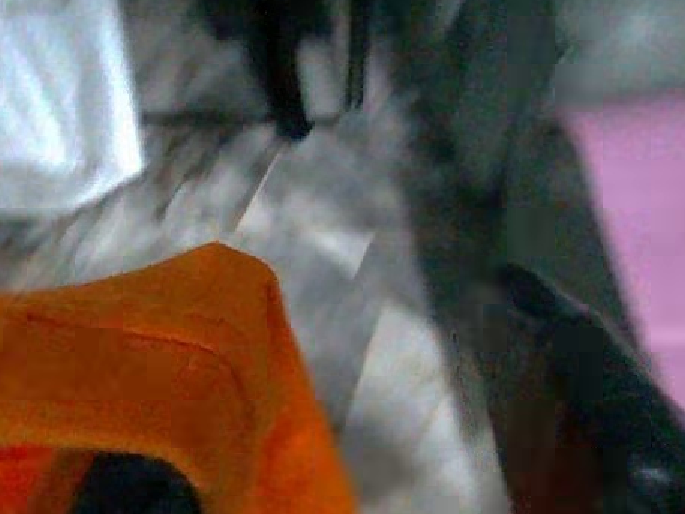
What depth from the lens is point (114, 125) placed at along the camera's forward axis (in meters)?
0.901

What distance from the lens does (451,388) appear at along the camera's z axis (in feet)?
2.914

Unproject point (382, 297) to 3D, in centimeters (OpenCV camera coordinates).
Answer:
(6.5, 6.6, 98.9)

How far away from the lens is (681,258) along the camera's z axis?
1.662 ft

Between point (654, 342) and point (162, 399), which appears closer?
point (162, 399)

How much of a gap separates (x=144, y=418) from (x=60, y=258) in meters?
1.098

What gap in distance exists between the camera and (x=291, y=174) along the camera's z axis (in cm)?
119.2

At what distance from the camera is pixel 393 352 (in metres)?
0.925

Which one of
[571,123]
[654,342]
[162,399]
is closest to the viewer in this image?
[162,399]

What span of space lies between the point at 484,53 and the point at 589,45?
0.975ft

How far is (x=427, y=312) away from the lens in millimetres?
969

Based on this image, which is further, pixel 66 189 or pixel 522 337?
pixel 66 189

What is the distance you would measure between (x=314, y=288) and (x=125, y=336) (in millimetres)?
930

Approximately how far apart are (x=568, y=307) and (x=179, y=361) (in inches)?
1.96

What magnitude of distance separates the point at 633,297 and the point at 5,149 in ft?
2.592

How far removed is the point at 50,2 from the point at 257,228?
484mm

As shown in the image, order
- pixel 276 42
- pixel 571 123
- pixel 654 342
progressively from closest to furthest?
pixel 654 342 → pixel 571 123 → pixel 276 42

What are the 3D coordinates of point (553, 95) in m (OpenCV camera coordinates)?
(0.222, -0.170, 0.655)

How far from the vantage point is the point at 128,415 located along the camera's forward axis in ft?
0.206

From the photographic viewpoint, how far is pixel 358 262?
3.401 feet

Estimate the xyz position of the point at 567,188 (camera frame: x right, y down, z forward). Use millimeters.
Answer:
(214, -66, 592)

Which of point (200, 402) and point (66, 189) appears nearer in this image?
point (200, 402)

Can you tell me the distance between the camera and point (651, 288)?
49.2cm
